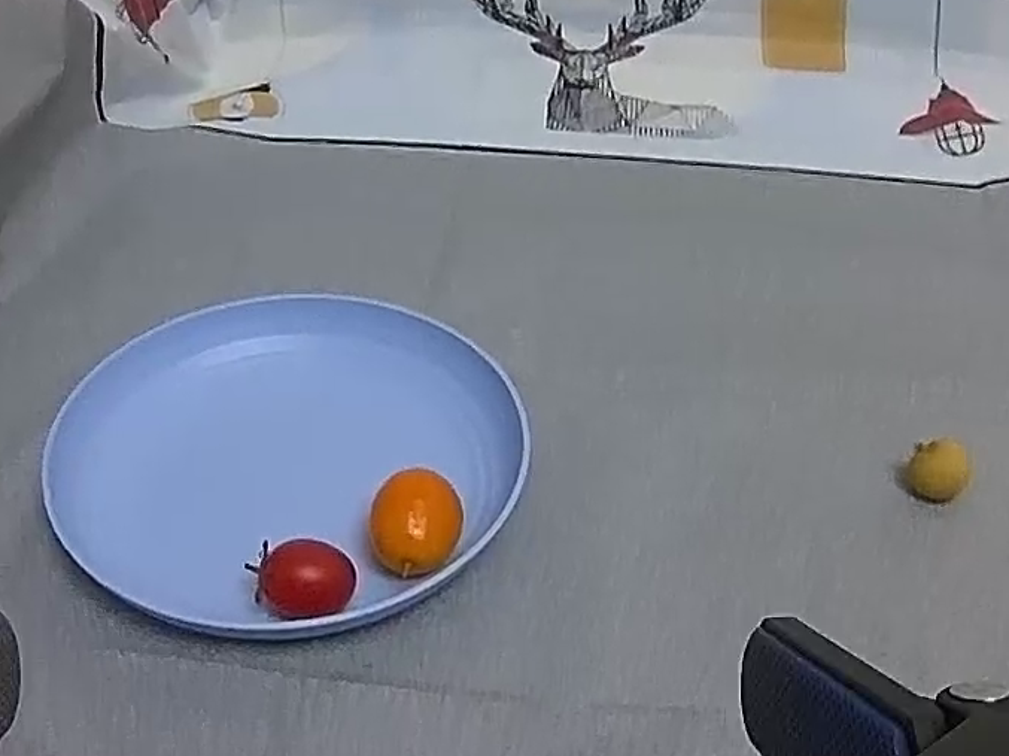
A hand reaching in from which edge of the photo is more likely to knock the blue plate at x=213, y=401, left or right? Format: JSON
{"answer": "left"}
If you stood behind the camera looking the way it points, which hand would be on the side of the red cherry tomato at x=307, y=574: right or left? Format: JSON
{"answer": "left"}
